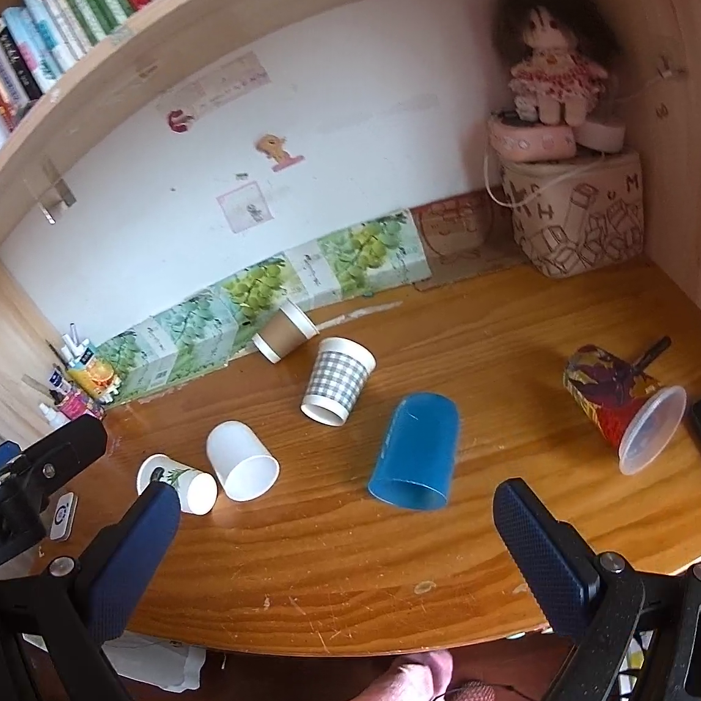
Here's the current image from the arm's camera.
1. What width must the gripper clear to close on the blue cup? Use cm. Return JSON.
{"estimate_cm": 6.6}
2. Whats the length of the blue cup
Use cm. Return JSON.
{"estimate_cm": 11.1}
